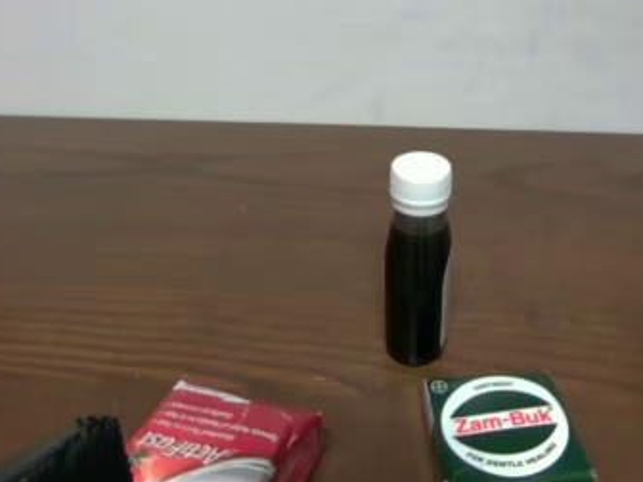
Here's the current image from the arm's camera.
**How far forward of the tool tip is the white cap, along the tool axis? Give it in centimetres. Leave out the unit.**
20.2

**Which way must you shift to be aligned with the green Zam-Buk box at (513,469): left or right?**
right

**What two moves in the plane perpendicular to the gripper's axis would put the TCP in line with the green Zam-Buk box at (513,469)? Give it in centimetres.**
right: 4.5, down: 13.3

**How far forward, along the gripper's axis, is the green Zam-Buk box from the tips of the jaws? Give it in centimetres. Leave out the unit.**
11.6

